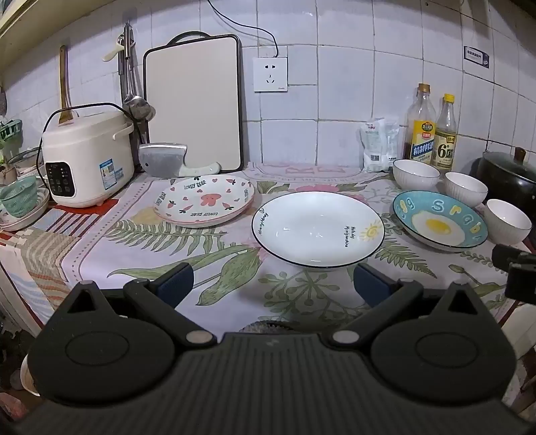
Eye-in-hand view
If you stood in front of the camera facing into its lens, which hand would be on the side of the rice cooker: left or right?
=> Right.
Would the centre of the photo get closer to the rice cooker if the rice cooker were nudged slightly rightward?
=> Yes.
